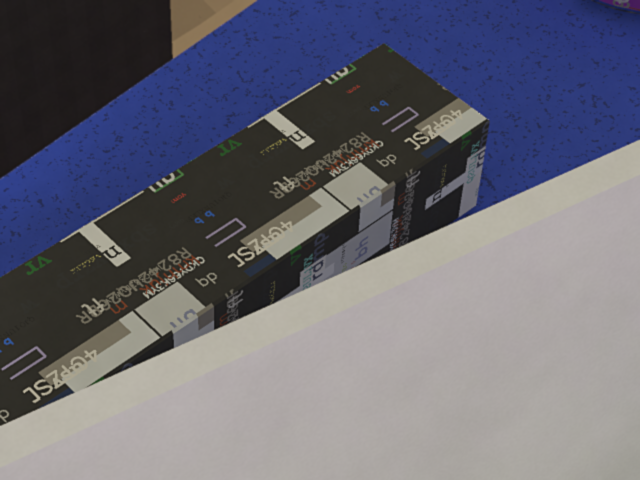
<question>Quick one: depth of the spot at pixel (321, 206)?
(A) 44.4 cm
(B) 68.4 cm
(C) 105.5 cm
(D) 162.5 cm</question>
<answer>A</answer>
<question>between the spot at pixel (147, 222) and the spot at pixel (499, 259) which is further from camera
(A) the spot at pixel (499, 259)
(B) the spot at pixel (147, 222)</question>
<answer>B</answer>
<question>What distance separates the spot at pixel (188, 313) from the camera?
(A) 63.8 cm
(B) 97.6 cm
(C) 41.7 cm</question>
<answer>C</answer>
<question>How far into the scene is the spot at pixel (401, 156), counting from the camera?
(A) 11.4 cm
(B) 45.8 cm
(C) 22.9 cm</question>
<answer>B</answer>
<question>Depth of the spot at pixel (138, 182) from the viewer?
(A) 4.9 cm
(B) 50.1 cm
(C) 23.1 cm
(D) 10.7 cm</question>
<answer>B</answer>
